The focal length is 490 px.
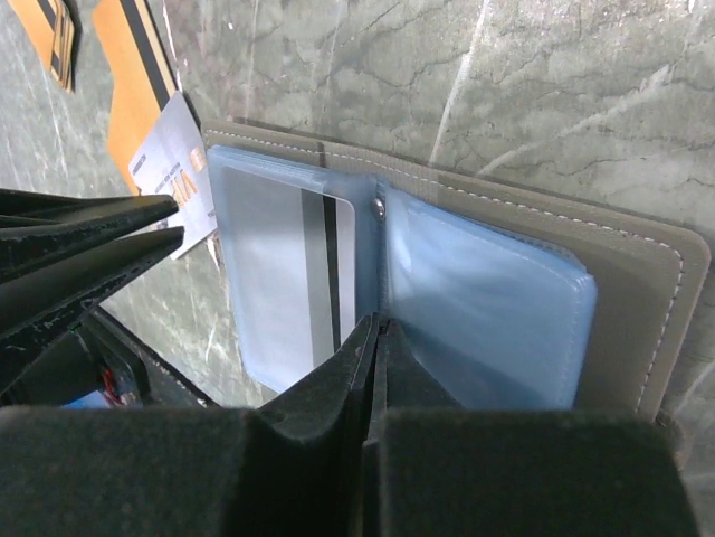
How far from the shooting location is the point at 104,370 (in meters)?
0.436

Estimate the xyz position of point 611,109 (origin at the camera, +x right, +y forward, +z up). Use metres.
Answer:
(0.048, 0.087, 0.030)

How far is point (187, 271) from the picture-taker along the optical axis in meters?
0.264

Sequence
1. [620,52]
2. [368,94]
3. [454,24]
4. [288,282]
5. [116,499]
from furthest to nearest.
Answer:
[288,282], [368,94], [454,24], [620,52], [116,499]

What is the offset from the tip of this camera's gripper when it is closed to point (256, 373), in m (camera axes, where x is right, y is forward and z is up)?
(-0.047, 0.049, -0.024)

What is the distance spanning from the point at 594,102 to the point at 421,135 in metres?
0.044

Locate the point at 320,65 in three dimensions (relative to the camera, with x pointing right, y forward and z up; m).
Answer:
(-0.010, 0.139, 0.058)

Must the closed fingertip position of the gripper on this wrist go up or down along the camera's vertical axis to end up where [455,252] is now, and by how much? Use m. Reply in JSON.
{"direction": "up", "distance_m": 0.022}

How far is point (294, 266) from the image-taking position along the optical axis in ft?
0.516

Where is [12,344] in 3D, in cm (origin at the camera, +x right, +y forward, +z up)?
(-9.1, 13.6, -2.0)

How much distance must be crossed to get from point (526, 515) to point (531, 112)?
8.9 cm

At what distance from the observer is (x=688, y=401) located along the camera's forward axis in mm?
95

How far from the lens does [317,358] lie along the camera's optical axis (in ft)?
0.550

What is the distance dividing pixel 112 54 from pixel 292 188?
0.484 feet

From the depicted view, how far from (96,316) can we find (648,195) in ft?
1.500

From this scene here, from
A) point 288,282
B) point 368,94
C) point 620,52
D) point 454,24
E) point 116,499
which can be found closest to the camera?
point 116,499

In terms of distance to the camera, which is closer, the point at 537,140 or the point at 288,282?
the point at 537,140

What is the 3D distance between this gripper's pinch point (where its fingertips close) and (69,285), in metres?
0.092

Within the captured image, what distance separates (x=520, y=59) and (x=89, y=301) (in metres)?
0.142

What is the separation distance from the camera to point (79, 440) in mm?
34

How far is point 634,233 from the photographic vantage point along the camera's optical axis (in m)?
0.092

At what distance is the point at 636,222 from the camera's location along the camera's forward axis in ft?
0.297

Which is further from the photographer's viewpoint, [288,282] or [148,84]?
[148,84]

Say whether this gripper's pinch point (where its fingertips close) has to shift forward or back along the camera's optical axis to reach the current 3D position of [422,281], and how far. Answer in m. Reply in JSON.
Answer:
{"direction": "back", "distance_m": 0.023}

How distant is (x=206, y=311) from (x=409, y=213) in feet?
0.570

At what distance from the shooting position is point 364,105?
13.2cm

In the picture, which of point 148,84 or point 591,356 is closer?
point 591,356
